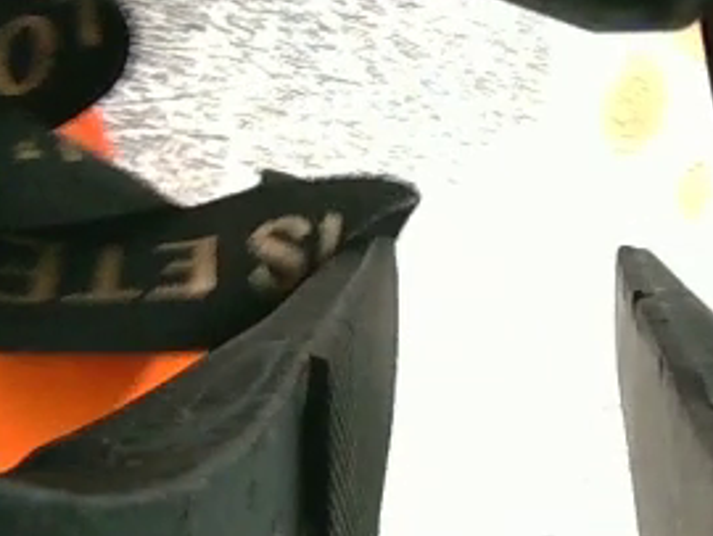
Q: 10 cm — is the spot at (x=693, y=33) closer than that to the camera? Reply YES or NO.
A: NO.
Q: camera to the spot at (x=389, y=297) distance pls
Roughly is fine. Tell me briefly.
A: That's 14 cm.
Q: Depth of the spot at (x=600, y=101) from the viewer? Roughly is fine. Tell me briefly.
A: Looks like 27 cm.
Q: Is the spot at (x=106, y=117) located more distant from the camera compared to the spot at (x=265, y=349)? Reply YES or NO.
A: YES.
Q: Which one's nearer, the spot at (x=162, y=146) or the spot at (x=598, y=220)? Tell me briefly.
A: The spot at (x=162, y=146) is nearer.
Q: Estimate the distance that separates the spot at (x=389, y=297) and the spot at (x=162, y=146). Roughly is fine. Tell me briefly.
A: They're about 9 cm apart.
